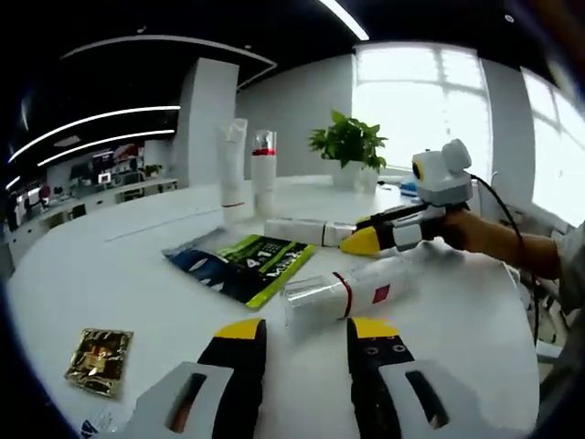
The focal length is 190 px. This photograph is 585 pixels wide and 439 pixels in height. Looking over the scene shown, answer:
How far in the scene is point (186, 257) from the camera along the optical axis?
0.626 ft

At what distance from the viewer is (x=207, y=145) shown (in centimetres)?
236.4

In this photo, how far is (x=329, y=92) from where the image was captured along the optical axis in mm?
2040

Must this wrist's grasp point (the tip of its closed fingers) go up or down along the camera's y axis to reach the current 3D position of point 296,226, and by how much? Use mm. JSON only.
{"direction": "up", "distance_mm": 55}

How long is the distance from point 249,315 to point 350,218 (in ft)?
0.916

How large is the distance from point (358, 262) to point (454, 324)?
12.2 cm

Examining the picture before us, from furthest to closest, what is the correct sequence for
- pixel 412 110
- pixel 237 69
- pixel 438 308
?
pixel 237 69 → pixel 412 110 → pixel 438 308

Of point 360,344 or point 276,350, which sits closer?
point 360,344

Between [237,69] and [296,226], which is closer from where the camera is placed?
[296,226]

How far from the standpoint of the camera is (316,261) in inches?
8.02

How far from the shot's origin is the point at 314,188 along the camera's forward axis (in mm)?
706

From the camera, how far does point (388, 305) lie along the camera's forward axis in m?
0.137

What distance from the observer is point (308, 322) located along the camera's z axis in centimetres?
11.6

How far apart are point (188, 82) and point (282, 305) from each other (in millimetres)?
3277

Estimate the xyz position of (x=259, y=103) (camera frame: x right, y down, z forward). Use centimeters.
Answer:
(-71.4, -212.3, 270.5)

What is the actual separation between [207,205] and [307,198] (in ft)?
0.856

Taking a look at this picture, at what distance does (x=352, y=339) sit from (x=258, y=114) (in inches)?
135.02

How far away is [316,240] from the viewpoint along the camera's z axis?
0.773ft

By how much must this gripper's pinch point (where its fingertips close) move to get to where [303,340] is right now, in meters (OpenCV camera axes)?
(0.004, 0.019, -0.017)

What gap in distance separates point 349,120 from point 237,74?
270.2 centimetres

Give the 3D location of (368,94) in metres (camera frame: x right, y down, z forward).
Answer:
(0.804, -1.613, 1.793)

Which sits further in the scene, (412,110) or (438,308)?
(412,110)

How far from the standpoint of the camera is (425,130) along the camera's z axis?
1.536m

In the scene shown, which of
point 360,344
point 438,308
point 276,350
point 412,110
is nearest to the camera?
point 360,344

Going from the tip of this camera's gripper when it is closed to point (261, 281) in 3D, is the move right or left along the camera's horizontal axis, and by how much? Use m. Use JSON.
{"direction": "left", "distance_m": 0.032}

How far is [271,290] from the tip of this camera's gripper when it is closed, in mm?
35

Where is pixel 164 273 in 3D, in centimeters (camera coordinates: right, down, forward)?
(-14.3, 4.5, 16.2)
